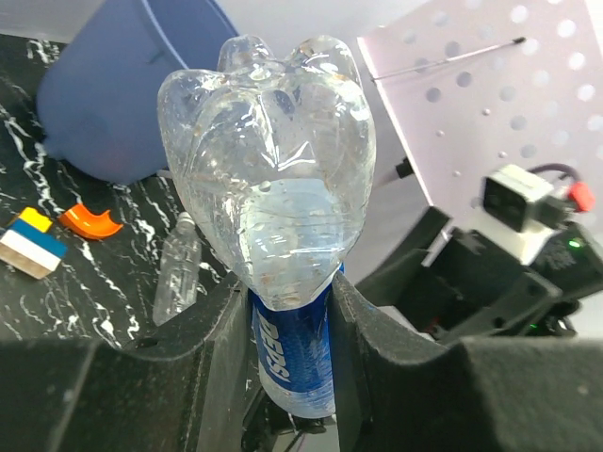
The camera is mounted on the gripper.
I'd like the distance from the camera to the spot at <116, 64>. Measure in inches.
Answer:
17.0 inches
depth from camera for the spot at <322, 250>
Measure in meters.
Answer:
0.110 meters
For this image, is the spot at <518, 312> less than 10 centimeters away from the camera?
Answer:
No
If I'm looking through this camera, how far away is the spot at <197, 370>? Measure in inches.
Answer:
2.6 inches
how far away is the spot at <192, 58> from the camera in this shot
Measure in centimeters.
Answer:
62.0 centimeters
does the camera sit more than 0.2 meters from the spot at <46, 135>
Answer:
Yes
